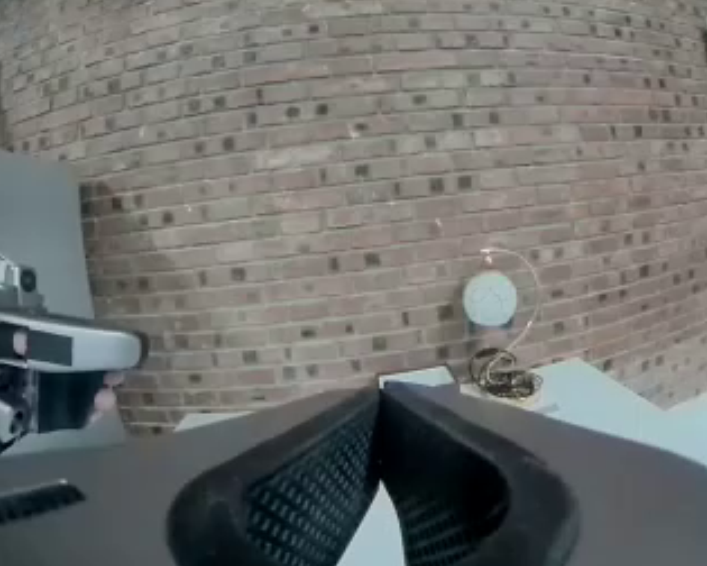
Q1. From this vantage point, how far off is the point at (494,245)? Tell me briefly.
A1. Roughly 90.0 cm from the viewpoint.

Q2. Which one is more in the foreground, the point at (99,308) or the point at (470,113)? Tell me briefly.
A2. The point at (470,113).

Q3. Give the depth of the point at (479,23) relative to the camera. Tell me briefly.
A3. The depth is 76.3 cm.

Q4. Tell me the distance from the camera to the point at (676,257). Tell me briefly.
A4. About 90.7 cm from the camera.

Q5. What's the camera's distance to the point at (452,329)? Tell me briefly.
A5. Around 94.8 cm.

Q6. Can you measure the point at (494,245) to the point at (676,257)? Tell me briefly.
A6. About 75.1 cm apart.

